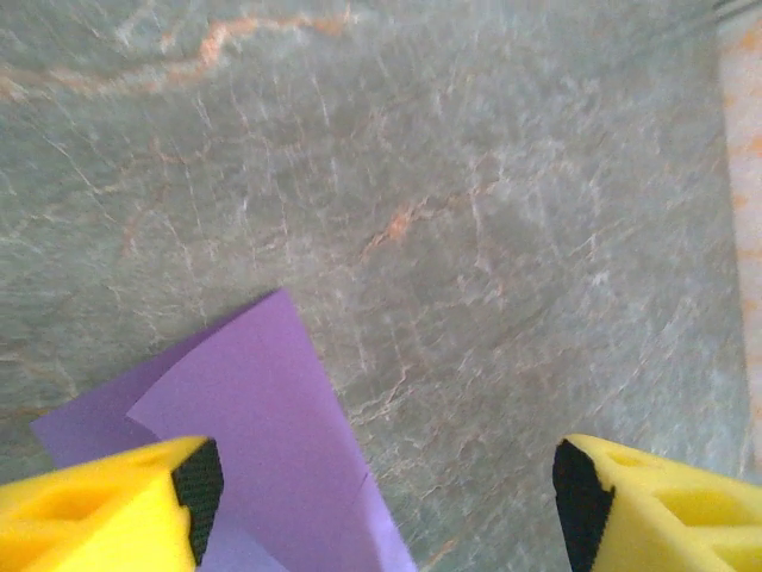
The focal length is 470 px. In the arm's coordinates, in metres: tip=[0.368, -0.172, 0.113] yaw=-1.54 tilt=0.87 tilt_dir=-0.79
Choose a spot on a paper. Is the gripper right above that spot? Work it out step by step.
Paper: pixel (244, 384)
Where the gripper would land: (203, 403)
Error right in the image ≈ 0.016 m
Error up in the image ≈ 0.007 m
Image right, in the arm's axes = (cos(yaw), sin(yaw)) = (cos(-1.54), sin(-1.54)) = (0.031, -1.000)
Image up, in the arm's axes = (-sin(yaw), cos(yaw)) = (1.000, 0.031)
Move = error right × image right + error up × image up = 0.016 × (0.031, -1.000) + 0.007 × (1.000, 0.031) = (0.007, -0.016) m
Target = tip + move = (0.368, -0.172) + (0.007, -0.016) = (0.375, -0.188) m
Distance to move = √(0.007² + (-0.016)²) = 0.017 m
Lined up (within 0.02 m)? 0.017 < 0.02, so yes
